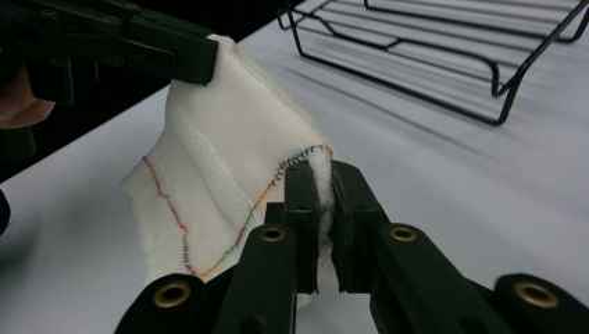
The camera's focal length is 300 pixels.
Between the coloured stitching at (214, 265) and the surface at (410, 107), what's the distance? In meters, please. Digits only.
0.175
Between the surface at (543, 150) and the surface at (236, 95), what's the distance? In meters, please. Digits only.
0.179
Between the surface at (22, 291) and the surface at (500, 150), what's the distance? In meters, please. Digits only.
0.327
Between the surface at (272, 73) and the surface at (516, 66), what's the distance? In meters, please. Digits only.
0.206
